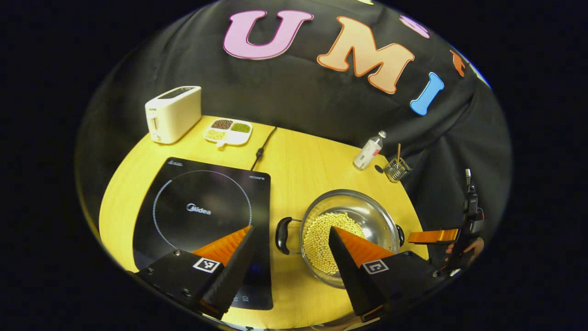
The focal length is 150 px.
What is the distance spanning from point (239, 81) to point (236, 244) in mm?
557

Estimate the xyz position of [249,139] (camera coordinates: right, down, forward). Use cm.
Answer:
(-15.4, -11.2, 48.2)

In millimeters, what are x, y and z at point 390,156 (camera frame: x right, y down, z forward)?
(518, -71, 665)

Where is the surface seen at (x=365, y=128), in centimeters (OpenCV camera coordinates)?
(31.0, -19.6, 56.4)

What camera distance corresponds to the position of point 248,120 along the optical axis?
0.55 metres

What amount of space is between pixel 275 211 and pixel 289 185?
98 millimetres

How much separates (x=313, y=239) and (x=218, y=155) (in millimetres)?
356

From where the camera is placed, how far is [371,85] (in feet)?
1.34

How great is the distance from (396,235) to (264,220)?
0.30 meters

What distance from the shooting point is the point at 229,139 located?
1.440 feet

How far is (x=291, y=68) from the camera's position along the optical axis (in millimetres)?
388

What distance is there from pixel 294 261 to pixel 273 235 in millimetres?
76

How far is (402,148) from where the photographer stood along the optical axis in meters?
0.62

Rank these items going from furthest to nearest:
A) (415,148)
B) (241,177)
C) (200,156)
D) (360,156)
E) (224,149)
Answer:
(415,148) → (360,156) → (224,149) → (200,156) → (241,177)

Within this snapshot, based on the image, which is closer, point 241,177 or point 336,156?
point 241,177

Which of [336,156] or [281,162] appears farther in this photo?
[336,156]

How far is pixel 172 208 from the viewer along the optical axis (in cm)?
19.8

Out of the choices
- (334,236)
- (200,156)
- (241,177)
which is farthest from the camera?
(200,156)

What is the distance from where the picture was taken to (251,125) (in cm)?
52.5

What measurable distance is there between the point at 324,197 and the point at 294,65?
47.0 cm

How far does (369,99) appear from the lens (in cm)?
45.9

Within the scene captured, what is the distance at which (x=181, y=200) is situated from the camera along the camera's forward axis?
0.710ft

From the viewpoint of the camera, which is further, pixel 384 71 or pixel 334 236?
pixel 384 71
